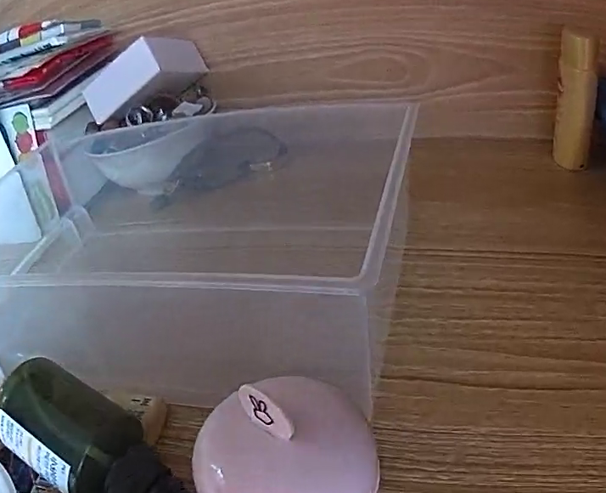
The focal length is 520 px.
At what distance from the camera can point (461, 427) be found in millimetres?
184

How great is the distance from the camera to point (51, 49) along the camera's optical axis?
35.0 cm

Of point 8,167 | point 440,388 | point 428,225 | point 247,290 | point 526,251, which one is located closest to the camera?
point 247,290

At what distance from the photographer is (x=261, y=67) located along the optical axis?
0.41 m

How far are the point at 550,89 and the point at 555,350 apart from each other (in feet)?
0.79

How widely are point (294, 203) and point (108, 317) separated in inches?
6.28

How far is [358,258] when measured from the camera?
0.28 metres

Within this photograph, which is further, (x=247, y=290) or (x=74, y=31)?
(x=74, y=31)

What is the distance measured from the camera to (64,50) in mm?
347

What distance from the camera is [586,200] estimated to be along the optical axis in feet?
1.00

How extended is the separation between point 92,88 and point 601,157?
0.39 m

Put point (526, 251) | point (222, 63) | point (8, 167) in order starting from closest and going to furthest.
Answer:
point (526, 251), point (8, 167), point (222, 63)

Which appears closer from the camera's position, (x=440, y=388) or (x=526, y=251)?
(x=440, y=388)

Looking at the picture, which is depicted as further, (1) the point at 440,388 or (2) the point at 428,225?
(2) the point at 428,225

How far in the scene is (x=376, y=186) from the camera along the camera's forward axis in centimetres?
30.2

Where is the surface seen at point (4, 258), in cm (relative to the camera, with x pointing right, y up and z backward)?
(-19.2, 0.2, -30.0)

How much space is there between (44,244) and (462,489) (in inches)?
12.15

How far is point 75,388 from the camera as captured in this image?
7.09 inches

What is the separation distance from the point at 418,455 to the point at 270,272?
0.459 feet

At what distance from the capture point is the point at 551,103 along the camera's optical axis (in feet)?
1.20

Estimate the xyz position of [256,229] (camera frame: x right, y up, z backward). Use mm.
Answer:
(-29, 11, -329)

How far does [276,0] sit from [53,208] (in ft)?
0.73

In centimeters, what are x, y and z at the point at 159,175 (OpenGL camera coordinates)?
(-9.4, 4.9, -33.8)
